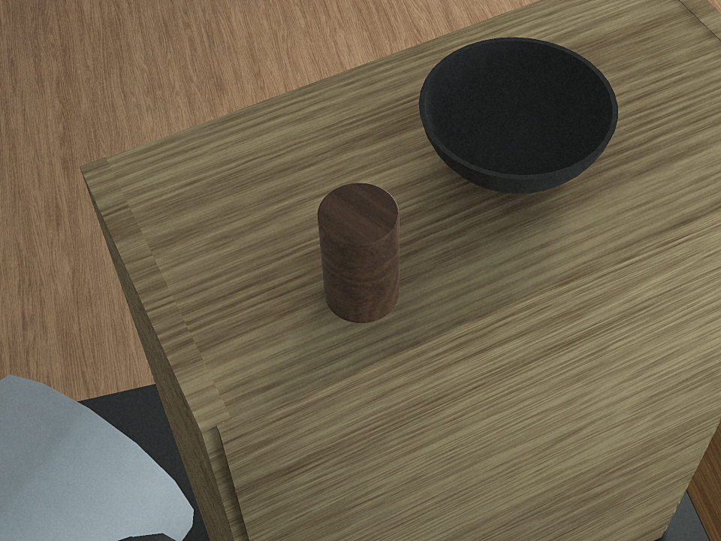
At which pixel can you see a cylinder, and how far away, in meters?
(360,252), 0.505 meters

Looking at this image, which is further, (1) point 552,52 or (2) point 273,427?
(1) point 552,52

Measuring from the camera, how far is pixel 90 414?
0.384 metres

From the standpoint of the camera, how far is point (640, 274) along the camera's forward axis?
603 mm

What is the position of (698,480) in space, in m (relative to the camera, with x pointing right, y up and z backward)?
(0.458, -0.285, -1.482)

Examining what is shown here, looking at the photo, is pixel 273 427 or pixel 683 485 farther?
pixel 683 485

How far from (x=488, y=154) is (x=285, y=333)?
15.9 cm

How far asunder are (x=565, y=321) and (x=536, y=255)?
4.9cm

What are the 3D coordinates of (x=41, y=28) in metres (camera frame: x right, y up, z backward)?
(-0.720, 0.546, -2.468)

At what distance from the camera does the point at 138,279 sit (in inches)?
22.58

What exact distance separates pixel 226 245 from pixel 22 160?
1.771m

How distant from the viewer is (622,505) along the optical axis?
3.004 ft

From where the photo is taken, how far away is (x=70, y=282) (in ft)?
6.714

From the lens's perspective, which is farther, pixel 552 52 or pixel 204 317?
pixel 552 52

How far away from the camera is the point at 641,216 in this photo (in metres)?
0.591

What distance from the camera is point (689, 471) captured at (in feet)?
3.056

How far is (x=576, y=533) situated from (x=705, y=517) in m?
0.650

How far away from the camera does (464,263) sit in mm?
575
